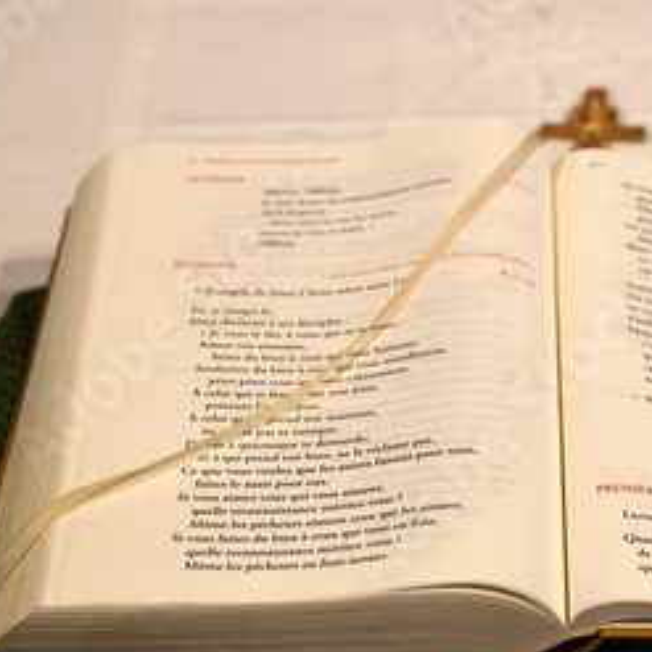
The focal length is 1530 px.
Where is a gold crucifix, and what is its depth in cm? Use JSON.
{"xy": [592, 125], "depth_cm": 71.7}
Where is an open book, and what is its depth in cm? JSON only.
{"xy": [529, 426], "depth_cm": 54.8}
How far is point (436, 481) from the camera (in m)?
0.531
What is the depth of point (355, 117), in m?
0.735
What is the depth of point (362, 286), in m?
0.597
